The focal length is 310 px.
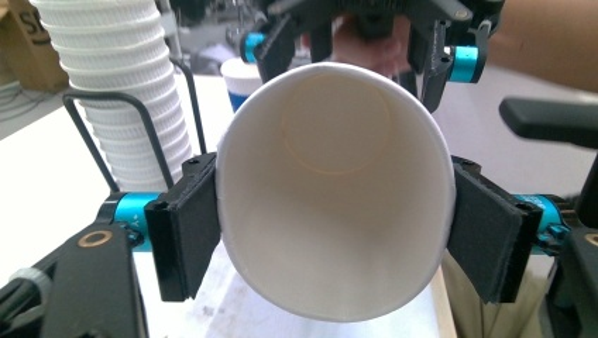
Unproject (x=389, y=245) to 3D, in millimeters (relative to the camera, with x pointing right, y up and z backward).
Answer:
(31, -26, -105)

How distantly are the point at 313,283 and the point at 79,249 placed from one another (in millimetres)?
66

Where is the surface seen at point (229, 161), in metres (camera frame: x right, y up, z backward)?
(-0.020, 0.002, -0.090)

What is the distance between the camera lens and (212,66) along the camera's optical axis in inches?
76.68

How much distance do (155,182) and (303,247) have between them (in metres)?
0.214

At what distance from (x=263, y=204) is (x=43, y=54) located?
2666 mm

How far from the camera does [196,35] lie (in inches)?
118.82

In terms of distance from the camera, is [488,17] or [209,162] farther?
[488,17]

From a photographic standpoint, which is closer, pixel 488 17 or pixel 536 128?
pixel 488 17

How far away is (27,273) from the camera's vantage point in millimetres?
62

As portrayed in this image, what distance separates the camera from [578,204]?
382 millimetres

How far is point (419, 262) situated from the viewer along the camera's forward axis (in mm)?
92

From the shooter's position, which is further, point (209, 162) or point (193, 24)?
point (193, 24)

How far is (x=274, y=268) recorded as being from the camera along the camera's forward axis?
99 millimetres

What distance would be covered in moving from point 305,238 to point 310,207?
0.76 inches

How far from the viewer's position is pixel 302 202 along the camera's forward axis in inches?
5.40

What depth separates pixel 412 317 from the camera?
0.219 metres
